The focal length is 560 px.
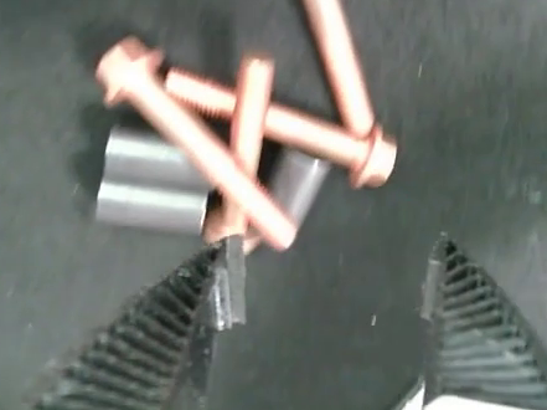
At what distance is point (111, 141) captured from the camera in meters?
0.169

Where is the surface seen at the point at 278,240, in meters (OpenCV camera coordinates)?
(0.002, 0.011, 0.180)

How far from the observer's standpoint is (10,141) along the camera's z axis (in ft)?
0.588

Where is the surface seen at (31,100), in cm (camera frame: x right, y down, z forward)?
(-7.3, -3.2, 17.1)

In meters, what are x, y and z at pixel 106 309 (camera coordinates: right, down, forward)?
(-0.063, 0.040, 0.218)

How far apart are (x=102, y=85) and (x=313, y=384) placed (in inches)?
5.66

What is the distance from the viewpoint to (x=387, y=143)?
0.559ft

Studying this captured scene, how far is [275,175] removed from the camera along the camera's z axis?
18.0 centimetres

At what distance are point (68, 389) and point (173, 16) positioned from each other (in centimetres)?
10.5

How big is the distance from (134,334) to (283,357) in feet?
0.448

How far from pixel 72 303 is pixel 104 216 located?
55 mm

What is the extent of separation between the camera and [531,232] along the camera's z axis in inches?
7.47

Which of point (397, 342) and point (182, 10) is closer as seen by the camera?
point (182, 10)

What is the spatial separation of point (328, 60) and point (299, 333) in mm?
110

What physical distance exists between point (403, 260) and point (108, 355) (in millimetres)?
128

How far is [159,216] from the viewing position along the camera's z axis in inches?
7.04

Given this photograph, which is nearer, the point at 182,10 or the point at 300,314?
the point at 182,10

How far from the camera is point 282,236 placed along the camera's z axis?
18.0 cm

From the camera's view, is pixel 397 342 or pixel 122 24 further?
pixel 397 342

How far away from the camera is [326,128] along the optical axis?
16.9cm

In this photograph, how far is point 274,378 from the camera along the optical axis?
0.765ft
